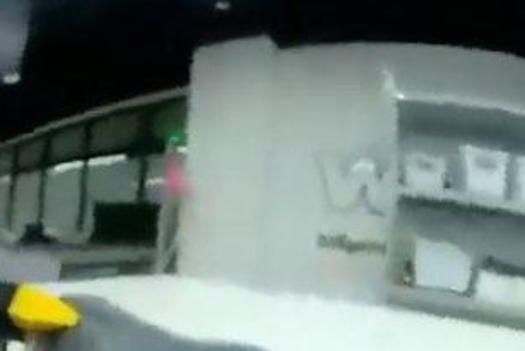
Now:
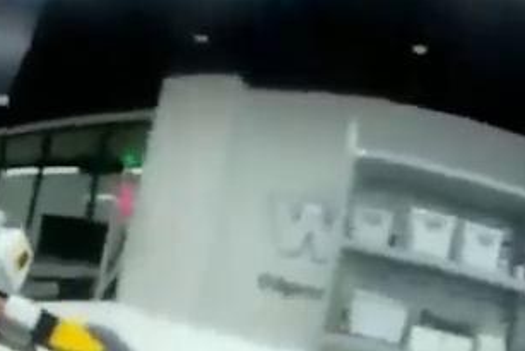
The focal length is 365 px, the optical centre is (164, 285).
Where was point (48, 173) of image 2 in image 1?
[94, 164]
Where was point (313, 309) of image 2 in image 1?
[376, 263]
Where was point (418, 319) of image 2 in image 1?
[482, 265]
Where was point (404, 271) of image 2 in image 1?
[462, 216]
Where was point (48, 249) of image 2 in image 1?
[103, 236]
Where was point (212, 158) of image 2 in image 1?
[254, 123]
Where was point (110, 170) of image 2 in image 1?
[156, 152]
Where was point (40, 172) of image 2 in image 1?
[85, 164]
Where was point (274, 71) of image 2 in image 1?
[299, 28]
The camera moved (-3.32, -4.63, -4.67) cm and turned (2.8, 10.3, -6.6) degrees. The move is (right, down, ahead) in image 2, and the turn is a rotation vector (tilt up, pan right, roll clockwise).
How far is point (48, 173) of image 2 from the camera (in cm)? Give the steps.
Same point in image 1: (94, 164)
Lens distortion: too large to triangulate
Depth by eye ≈ 407.6 cm
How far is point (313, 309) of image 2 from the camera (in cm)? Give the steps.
Same point in image 1: (376, 263)
Lens distortion: too large to triangulate
Depth by eye ≈ 245.7 cm
